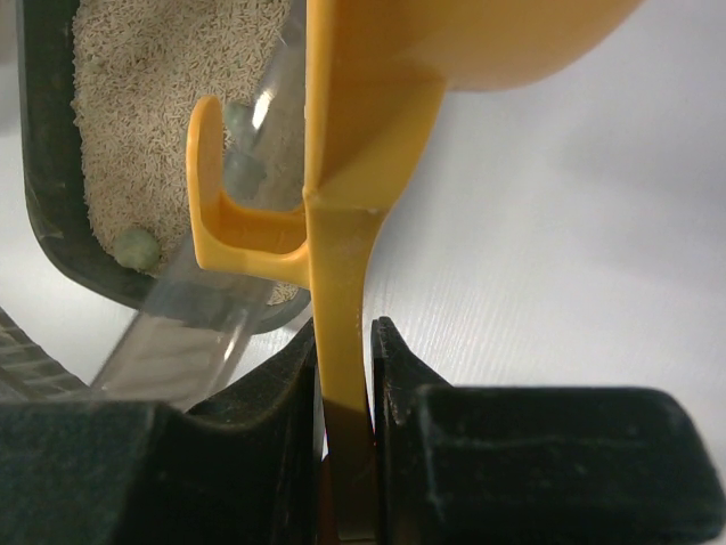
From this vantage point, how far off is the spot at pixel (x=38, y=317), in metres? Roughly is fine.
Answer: About 0.46 m
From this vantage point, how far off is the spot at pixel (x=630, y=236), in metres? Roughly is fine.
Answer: About 0.25 m
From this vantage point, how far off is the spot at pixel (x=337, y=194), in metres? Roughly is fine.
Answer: About 0.08 m
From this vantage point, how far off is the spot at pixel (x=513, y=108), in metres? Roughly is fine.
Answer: About 0.26 m
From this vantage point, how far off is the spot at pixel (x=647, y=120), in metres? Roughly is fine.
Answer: About 0.24 m
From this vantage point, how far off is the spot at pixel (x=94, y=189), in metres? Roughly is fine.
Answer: About 0.36 m
